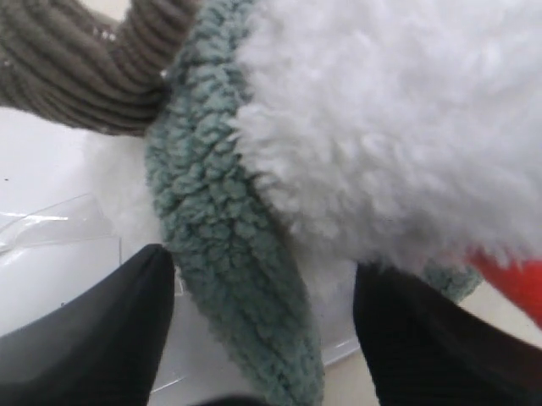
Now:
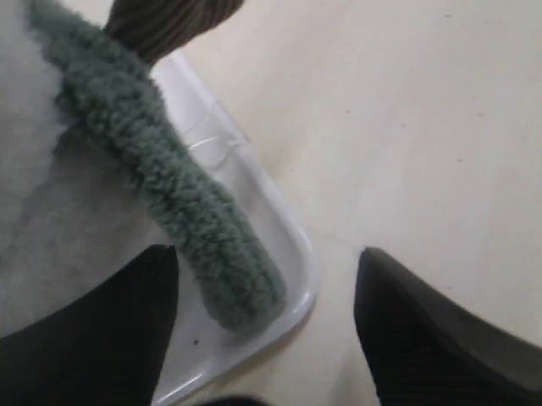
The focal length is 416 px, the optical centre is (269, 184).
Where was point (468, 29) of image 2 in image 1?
out of view
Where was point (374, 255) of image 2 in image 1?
on the gripper
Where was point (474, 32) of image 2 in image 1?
out of view
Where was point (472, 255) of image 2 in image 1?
out of view
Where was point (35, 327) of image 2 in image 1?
on the gripper
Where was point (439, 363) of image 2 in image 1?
on the gripper
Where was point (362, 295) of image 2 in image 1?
on the gripper
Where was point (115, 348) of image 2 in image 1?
on the gripper
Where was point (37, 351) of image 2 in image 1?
on the gripper
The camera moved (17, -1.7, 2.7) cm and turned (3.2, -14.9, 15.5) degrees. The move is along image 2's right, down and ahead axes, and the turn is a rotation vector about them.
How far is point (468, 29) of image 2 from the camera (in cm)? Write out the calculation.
Same point in image 1: out of view, so can't triangulate
Depth: about 24.5 cm
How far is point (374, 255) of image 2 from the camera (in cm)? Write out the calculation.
Same point in image 1: it moves with the camera, so can't triangulate
Depth: about 11.1 cm
